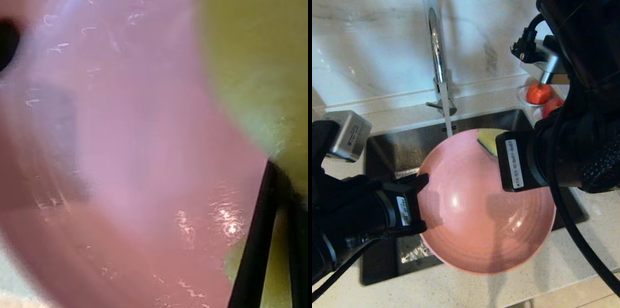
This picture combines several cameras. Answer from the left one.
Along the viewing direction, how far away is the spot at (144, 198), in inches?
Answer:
8.0 in
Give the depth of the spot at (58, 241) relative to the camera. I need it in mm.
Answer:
212 mm
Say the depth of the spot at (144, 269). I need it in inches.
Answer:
8.1 in
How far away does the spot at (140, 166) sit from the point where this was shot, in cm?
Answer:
20.0 cm
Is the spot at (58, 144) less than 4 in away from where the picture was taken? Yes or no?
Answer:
no
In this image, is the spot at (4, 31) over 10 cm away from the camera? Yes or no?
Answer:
yes
